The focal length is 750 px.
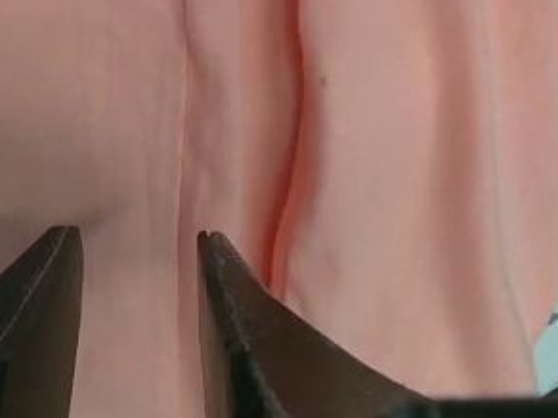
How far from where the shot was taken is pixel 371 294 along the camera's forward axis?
0.664ft

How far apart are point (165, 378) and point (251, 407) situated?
0.421 feet

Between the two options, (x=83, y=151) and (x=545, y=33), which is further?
(x=545, y=33)

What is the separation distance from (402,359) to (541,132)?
0.262ft

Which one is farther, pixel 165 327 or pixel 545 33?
pixel 545 33

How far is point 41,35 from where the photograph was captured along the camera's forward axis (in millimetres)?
146

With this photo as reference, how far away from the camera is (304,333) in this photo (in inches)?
3.80

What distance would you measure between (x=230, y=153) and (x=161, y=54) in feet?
0.094

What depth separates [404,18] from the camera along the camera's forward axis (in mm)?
181

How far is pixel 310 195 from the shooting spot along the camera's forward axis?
183 millimetres

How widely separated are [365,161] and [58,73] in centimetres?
7.8

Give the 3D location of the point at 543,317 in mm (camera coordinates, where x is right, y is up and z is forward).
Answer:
(88, -36, 269)

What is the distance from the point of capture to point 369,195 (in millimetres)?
191

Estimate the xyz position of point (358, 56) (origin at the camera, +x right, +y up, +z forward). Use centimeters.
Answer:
(1.9, 3.6, 17.7)

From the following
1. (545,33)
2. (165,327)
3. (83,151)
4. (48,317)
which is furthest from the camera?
(545,33)

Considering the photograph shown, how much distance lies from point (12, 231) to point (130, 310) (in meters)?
0.038

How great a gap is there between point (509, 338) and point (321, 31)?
0.114 metres

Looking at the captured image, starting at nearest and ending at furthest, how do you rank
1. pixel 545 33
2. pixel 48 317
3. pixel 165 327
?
pixel 48 317
pixel 165 327
pixel 545 33

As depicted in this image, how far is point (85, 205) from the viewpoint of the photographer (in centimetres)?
16.6

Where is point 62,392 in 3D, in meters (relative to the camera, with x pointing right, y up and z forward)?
(-0.036, -0.030, 0.123)

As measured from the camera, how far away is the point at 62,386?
0.123m

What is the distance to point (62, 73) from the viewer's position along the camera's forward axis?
0.152 metres

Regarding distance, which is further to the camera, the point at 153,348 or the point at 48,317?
the point at 153,348
